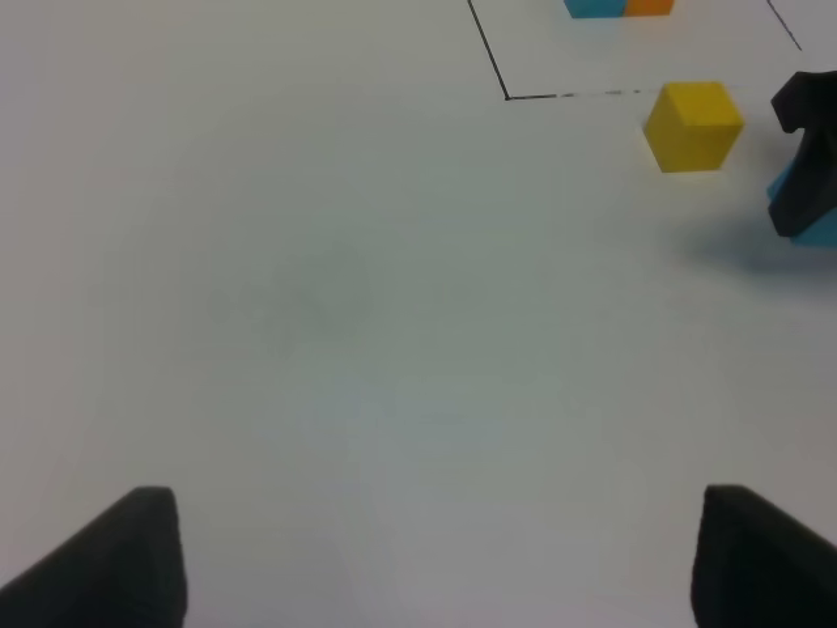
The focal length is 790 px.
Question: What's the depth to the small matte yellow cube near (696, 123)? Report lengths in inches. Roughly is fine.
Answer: 19 inches.

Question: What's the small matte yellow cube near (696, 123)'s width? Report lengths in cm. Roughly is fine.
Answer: 6 centimeters.

